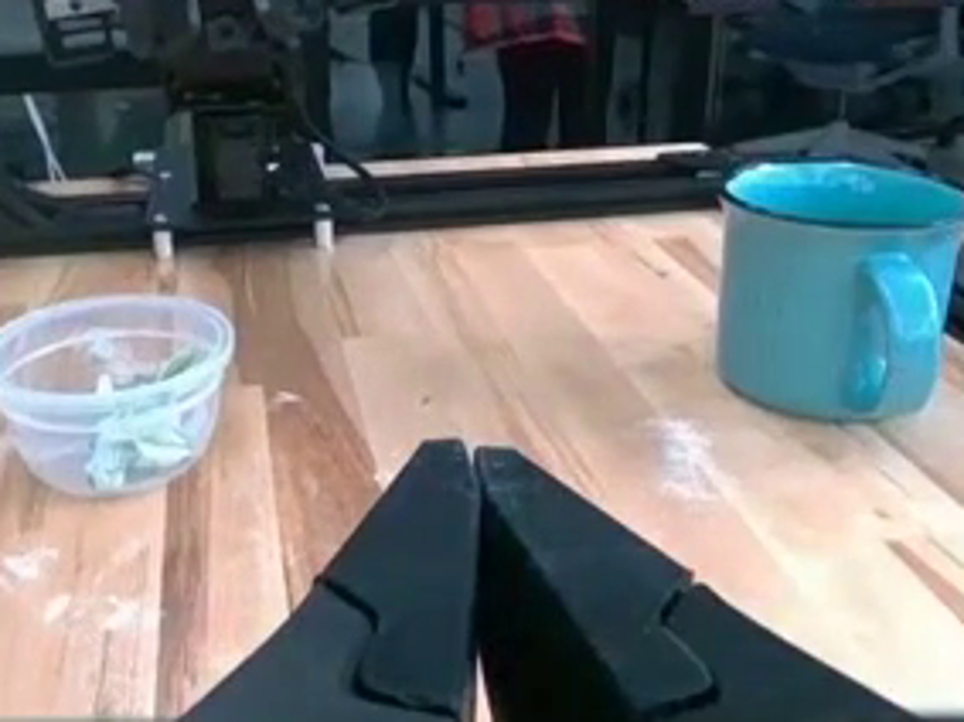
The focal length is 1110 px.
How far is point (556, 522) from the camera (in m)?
0.09
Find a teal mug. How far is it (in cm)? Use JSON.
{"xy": [839, 291], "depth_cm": 46.8}
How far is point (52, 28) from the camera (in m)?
0.56
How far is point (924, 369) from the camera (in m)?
0.47
